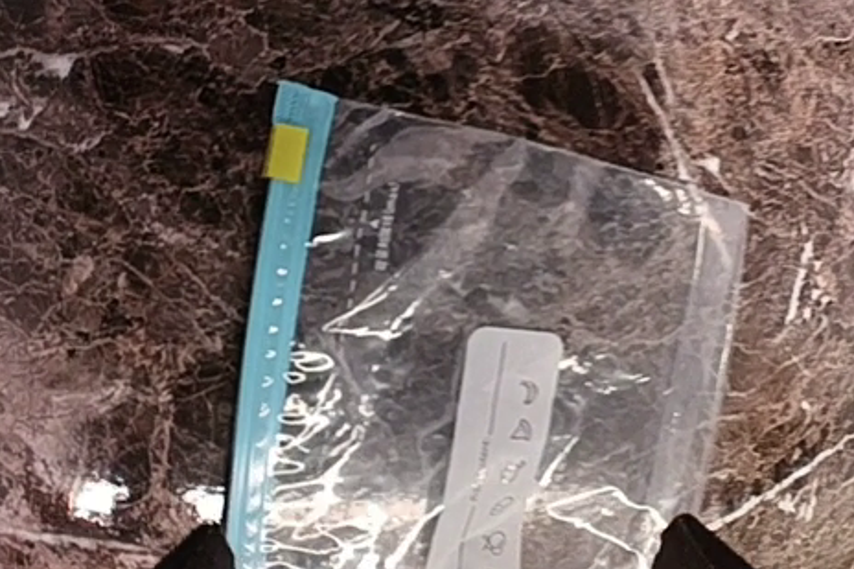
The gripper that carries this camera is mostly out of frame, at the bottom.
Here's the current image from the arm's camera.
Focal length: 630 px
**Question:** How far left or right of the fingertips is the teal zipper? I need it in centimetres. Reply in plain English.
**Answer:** About 3.6 cm to the left, I think.

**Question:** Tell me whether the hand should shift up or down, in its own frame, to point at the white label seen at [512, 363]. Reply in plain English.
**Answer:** You'd move down.

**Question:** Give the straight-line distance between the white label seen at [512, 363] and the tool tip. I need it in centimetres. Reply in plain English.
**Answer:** I'd put it at 10.6 cm.

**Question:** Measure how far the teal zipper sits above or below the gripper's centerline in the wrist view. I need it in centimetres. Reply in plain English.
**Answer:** Nudge it 4.8 cm up.

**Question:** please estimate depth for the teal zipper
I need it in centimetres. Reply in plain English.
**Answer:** About 16.4 cm.

